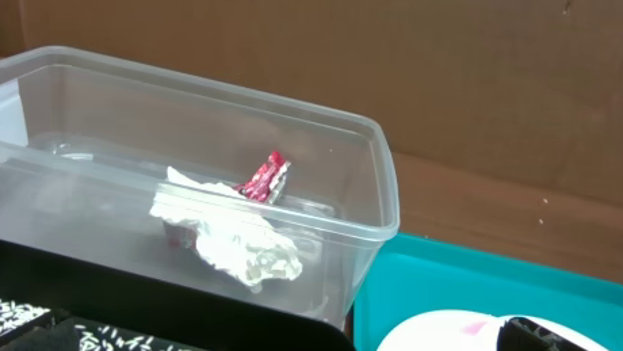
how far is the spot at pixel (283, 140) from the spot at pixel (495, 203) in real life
About 301 millimetres.
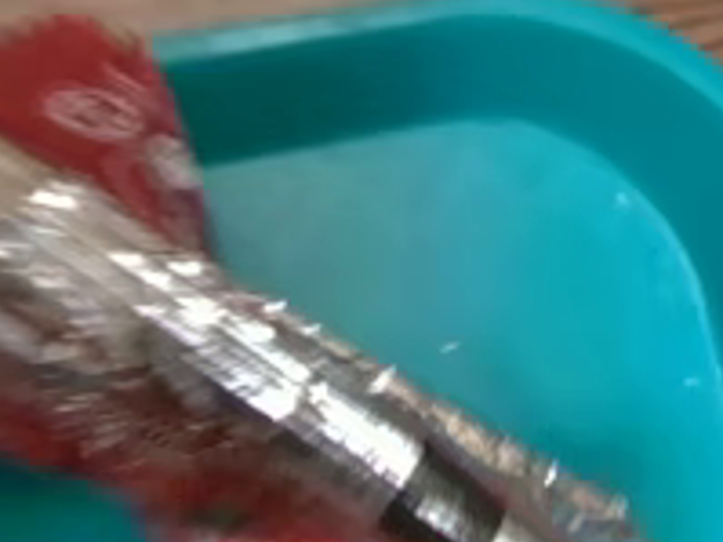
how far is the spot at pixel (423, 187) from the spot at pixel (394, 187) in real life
About 4 millimetres.
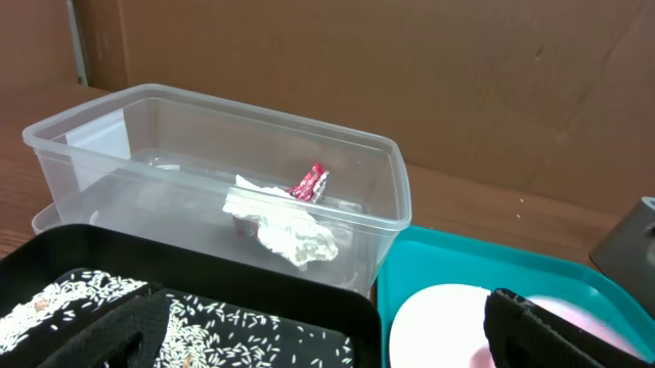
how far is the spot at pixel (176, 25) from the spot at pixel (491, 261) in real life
About 628 millimetres.
